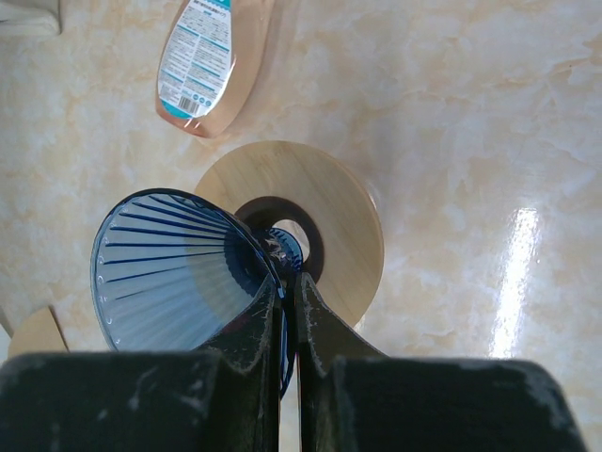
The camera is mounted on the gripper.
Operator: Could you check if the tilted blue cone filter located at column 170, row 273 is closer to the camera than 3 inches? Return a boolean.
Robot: False
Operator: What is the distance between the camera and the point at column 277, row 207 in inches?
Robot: Roughly 7.9 inches.
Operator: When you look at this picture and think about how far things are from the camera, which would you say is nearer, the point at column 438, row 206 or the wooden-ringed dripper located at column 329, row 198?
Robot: That would be the wooden-ringed dripper located at column 329, row 198.
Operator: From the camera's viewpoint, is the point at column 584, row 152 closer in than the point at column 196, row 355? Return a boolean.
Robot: False
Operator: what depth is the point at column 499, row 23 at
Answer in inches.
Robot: Maybe 10.6 inches.
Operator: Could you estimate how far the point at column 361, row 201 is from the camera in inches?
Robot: It's about 7.2 inches away.
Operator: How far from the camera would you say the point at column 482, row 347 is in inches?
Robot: Looks like 12.3 inches.
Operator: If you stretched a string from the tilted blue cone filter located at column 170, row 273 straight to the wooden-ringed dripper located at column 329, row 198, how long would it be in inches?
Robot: They're about 3.3 inches apart.
